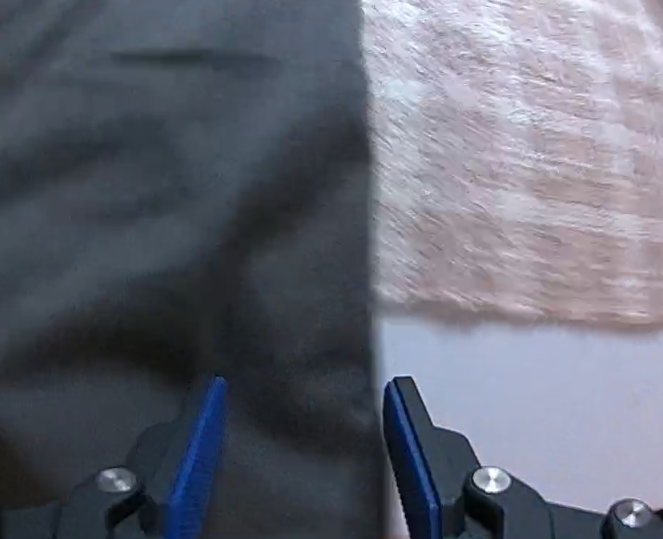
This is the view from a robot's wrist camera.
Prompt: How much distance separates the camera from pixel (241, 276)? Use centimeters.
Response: 13.3 centimeters

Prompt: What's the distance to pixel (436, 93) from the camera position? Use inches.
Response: 6.1 inches

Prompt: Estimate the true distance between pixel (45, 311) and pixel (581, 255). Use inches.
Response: 6.5 inches

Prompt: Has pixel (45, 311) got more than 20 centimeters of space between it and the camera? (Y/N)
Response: N

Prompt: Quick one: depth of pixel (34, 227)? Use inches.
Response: 5.0 inches

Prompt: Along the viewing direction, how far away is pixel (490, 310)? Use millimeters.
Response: 139 millimeters

